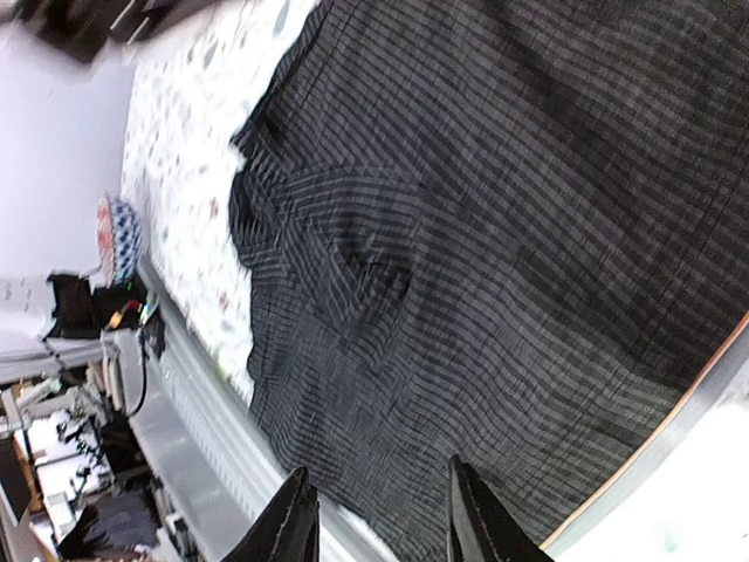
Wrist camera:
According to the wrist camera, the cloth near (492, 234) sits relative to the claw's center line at 4.0 cm up.
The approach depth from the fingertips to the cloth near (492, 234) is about 7.5 cm.
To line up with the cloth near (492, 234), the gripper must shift right.
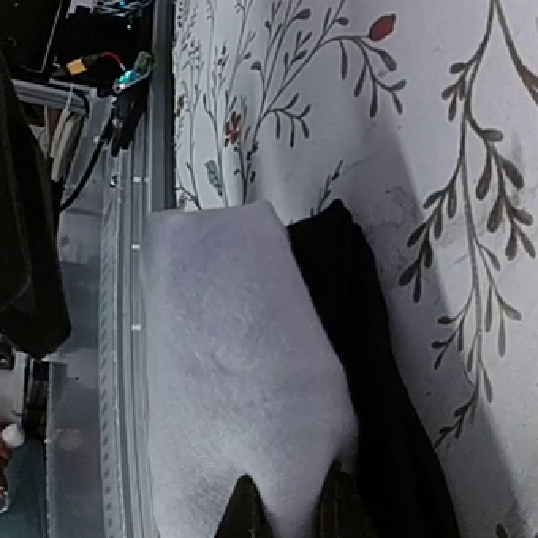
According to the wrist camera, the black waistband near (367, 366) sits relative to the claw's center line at 1.3 cm up.
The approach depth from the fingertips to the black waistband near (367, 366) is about 2.4 cm.
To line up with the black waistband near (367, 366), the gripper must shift right.
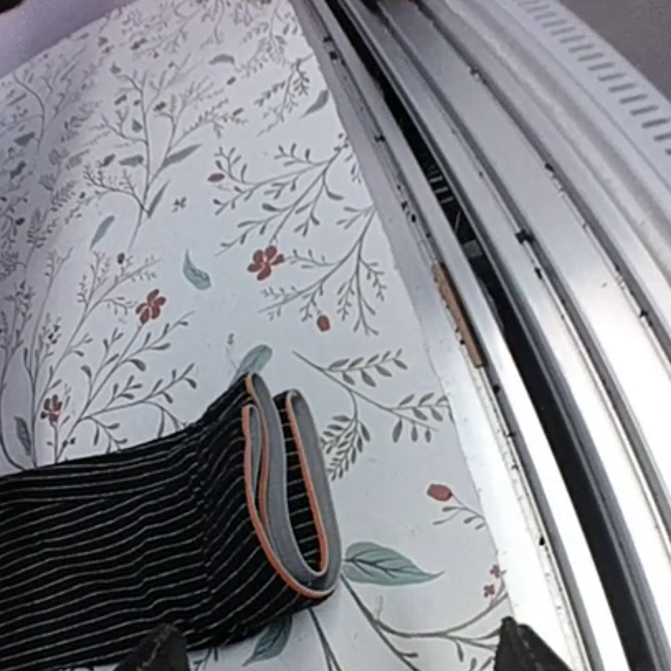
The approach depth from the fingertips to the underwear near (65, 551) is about 9.3 cm.
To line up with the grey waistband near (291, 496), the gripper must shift left.
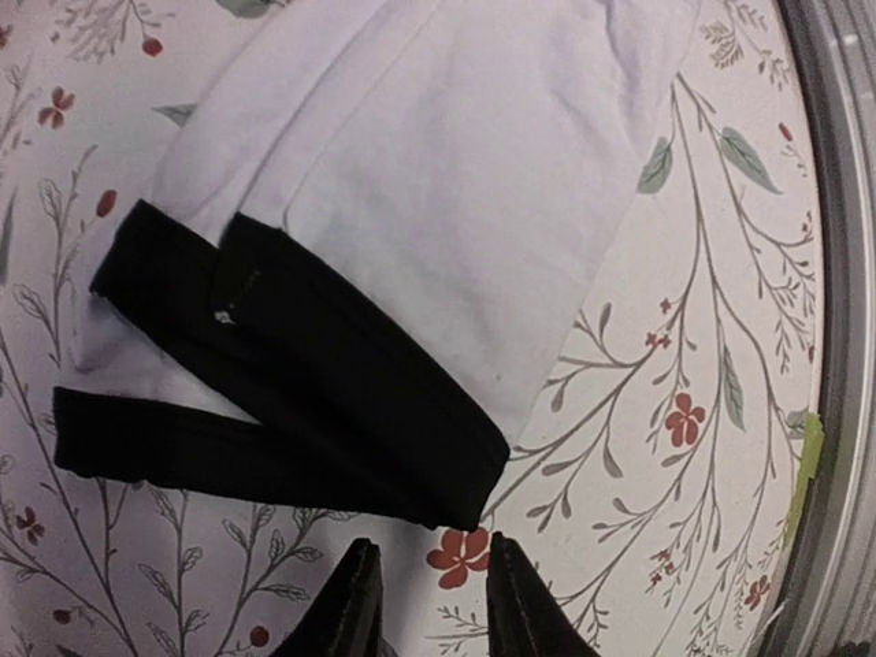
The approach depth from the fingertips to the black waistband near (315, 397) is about 1.7 cm.
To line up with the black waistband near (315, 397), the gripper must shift left.
